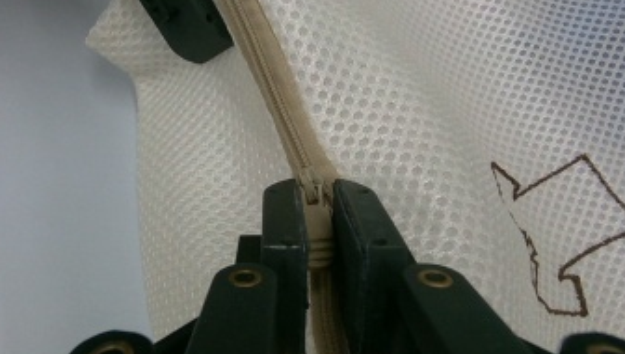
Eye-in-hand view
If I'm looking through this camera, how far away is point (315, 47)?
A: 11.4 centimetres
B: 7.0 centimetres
A: 11.4 centimetres
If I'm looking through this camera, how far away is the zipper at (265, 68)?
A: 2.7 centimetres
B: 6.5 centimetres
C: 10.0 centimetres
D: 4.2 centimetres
C: 10.0 centimetres
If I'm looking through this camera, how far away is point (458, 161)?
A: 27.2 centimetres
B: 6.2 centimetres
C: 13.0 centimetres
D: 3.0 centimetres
C: 13.0 centimetres
